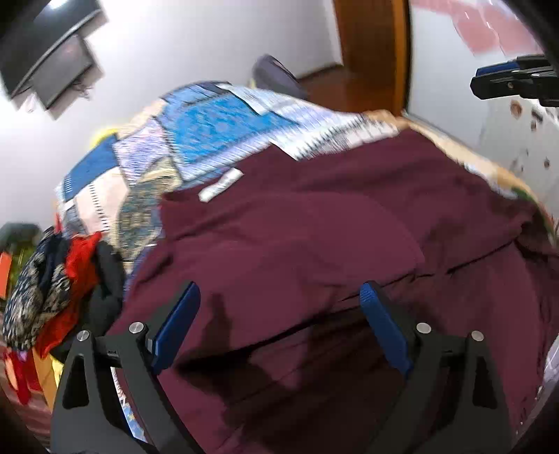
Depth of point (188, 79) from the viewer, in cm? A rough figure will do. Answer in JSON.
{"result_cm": 104}
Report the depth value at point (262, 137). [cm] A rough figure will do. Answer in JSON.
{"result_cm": 37}
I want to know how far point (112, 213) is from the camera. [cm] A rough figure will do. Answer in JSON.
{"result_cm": 40}
